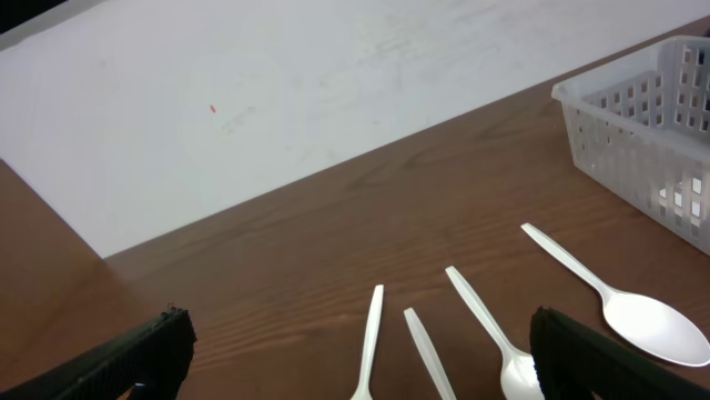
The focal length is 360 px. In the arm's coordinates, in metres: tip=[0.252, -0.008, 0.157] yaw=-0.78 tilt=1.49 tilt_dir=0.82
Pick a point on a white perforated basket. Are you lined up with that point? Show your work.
White perforated basket: at (637, 100)
Going straight down, the gripper lands: below the image
Offset right in the image ≈ 0.250 m
Offset up in the image ≈ 0.289 m
Image right, in the arm's axes = (cos(yaw), sin(yaw)) = (cos(-0.78), sin(-0.78)) = (0.711, -0.703)
Image up, in the arm's axes = (-sin(yaw), cos(yaw)) = (0.703, 0.711)
Move = offset right * image right + offset up * image up = 0.250 * (0.711, -0.703) + 0.289 * (0.703, 0.711) = (0.381, 0.030) m
Target = tip + move = (0.252, -0.008) + (0.381, 0.030) = (0.633, 0.022) m
Distance to move = sqrt(0.381^2 + 0.030^2) = 0.382 m
Lined up (within 0.02 m)? 0.382 >= 0.02, so no
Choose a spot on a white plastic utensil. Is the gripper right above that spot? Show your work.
White plastic utensil: at (425, 346)
Going straight down, the gripper lands: below the image
Offset right in the image ≈ -0.007 m
Offset up in the image ≈ 0.114 m
Image right, in the arm's axes = (cos(yaw), sin(yaw)) = (cos(-0.78), sin(-0.78)) = (0.711, -0.703)
Image up, in the arm's axes = (-sin(yaw), cos(yaw)) = (0.703, 0.711)
Move = offset right * image right + offset up * image up = -0.007 * (0.711, -0.703) + 0.114 * (0.703, 0.711) = (0.075, 0.086) m
Target = tip + move = (0.252, -0.008) + (0.075, 0.086) = (0.327, 0.078) m
Distance to move = sqrt(0.075^2 + 0.086^2) = 0.114 m
Lined up (within 0.02 m)? 0.114 >= 0.02, so no
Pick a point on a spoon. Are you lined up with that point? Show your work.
Spoon: at (649, 323)
Going straight down, the gripper lands: below the image
Offset right in the image ≈ 0.133 m
Offset up in the image ≈ 0.086 m
Image right, in the arm's axes = (cos(yaw), sin(yaw)) = (cos(-0.78), sin(-0.78)) = (0.711, -0.703)
Image up, in the arm's axes = (-sin(yaw), cos(yaw)) = (0.703, 0.711)
Move = offset right * image right + offset up * image up = 0.133 * (0.711, -0.703) + 0.086 * (0.703, 0.711) = (0.155, -0.032) m
Target = tip + move = (0.252, -0.008) + (0.155, -0.032) = (0.407, -0.040) m
Distance to move = sqrt(0.155^2 + (-0.032)^2) = 0.158 m
Lined up (within 0.02 m)? 0.158 >= 0.02, so no
